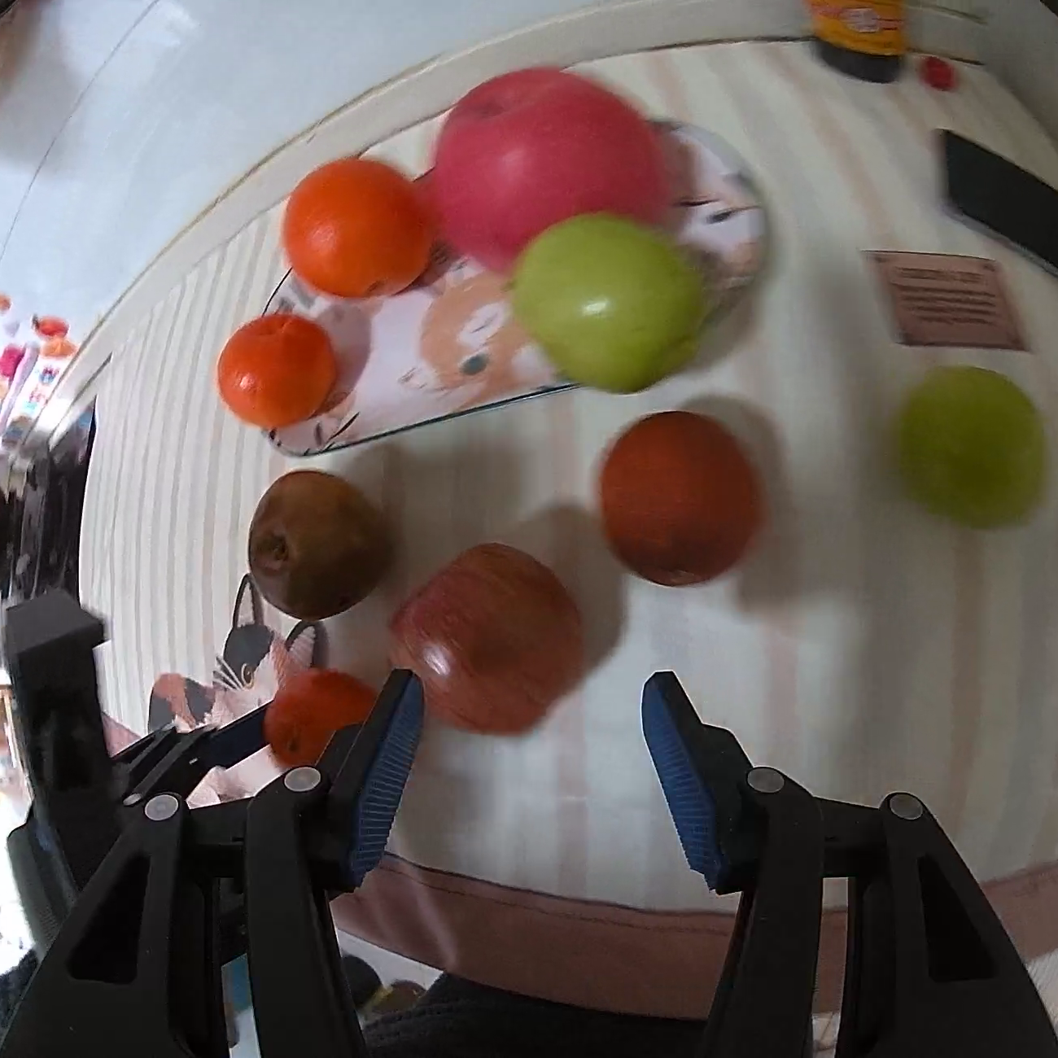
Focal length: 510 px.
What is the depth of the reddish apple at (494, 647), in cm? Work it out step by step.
Physical size ≈ 5.8 cm
Endpoints: (431, 578), (551, 708)
Size in the image = √((551 − 431)² + (708 − 578)²) = 177 px
Distance = focal length × physical size ÷ size in the image = 510 × 5.8 ÷ 177 = 16.7 cm
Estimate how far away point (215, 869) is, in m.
0.06
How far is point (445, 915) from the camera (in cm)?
20.7
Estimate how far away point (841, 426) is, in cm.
15.9
